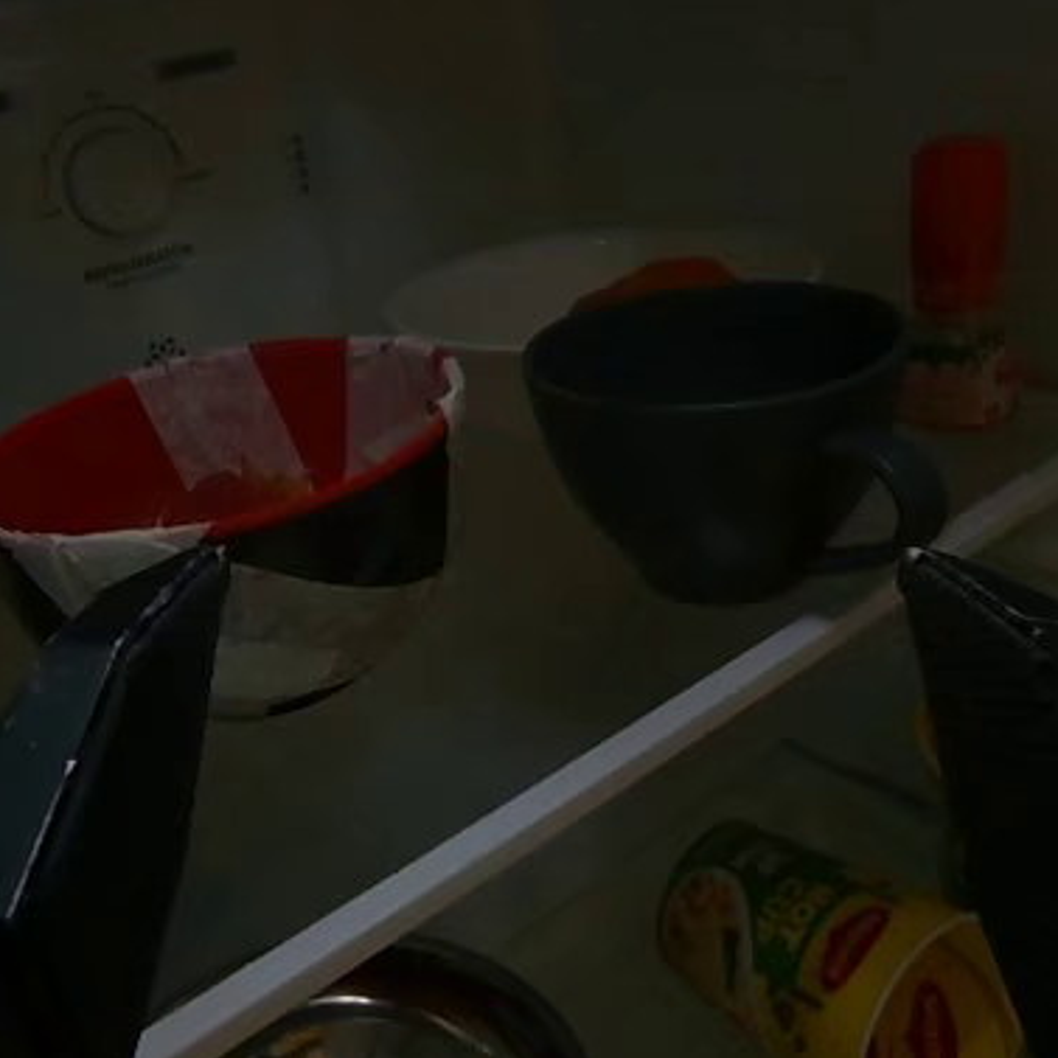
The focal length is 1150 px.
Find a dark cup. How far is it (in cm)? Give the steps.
Location: (677, 470)
Edge pixels: (567, 483), (895, 398)
Apparent size = √((895 − 567)² + (483 − 398)²) = 339 px
Physical size ≈ 8.1 cm
Distance from the camera = focal length × physical size ÷ apparent size = 1150 × 8.1 ÷ 339 = 27.5 cm
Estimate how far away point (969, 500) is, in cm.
34.1
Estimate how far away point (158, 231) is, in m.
0.46
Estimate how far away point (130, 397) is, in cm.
32.4
